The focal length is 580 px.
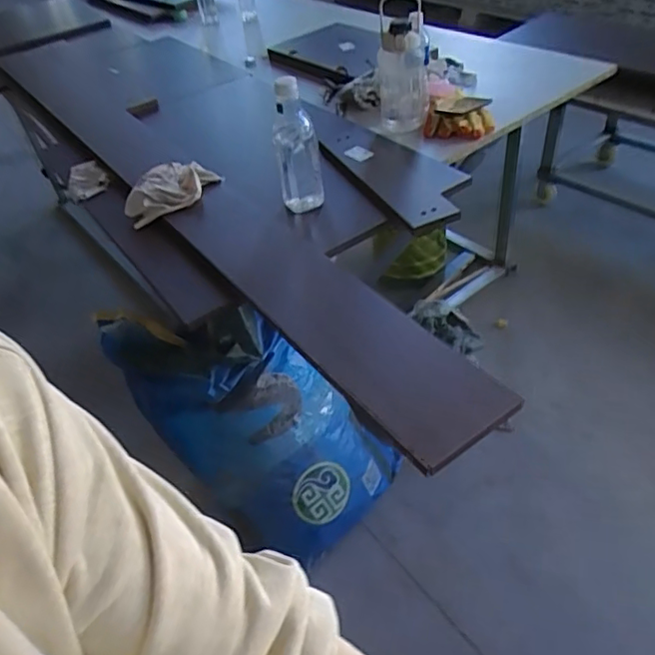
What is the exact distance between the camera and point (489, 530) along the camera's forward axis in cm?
152.4

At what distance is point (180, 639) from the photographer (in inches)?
10.50

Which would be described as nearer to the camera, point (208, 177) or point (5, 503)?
point (5, 503)

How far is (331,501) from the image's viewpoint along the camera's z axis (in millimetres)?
1410

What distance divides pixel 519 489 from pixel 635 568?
1.042ft

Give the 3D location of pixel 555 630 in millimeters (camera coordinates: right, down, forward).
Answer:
(532, 706, 1354)

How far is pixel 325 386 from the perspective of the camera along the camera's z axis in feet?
4.568

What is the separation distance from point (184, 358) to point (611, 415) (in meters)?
1.224

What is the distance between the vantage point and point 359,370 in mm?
858

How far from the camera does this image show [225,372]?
48.99 inches

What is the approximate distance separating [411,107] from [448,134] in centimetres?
13.8

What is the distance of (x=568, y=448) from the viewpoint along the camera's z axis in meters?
1.644

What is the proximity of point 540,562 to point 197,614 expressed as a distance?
1398mm

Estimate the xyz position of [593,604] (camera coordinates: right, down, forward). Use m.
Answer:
(0.624, 0.650, 1.363)

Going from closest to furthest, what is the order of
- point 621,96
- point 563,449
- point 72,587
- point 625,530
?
1. point 72,587
2. point 625,530
3. point 563,449
4. point 621,96

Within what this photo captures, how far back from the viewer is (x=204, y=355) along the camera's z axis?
4.126ft

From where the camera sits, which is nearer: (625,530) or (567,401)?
(625,530)

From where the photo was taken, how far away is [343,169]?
1.274 meters

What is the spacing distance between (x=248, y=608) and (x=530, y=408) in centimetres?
155.8

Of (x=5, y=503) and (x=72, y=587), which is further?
(x=72, y=587)

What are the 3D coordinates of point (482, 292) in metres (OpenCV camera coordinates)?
(0.591, -0.135, 2.214)

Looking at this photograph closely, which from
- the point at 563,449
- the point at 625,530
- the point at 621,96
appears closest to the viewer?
the point at 625,530

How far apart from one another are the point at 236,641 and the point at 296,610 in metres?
0.038
